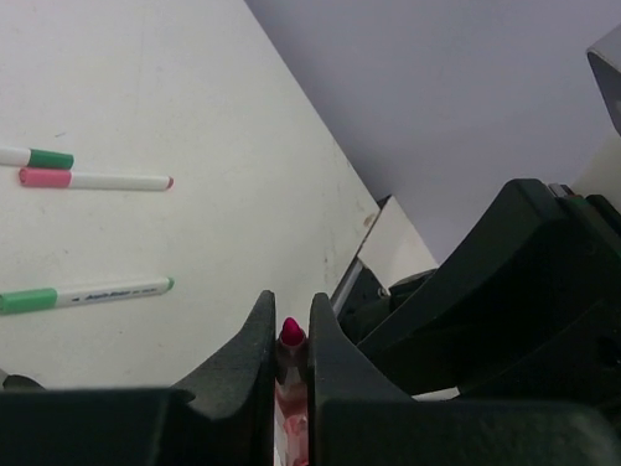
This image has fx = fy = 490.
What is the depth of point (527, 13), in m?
0.591
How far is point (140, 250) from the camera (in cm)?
37.2
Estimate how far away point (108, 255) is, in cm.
34.9
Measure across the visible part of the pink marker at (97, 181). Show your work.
Physical size ≈ 11.6 cm
Endpoints: (18, 176), (169, 186)
Size in the image = √((169 − 18)² + (186 − 176)²) = 151 px
